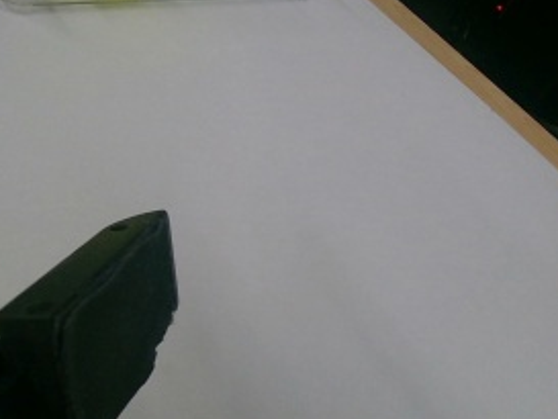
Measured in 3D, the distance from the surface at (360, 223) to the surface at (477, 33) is 1820 mm.
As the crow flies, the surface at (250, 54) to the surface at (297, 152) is 99 mm.
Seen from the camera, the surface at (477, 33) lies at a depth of 1732 mm.
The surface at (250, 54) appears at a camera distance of 330 mm.
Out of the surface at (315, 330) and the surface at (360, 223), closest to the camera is the surface at (315, 330).
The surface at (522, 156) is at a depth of 360 mm.
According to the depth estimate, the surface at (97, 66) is 274 mm from the camera.
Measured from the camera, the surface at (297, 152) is 280 mm away.
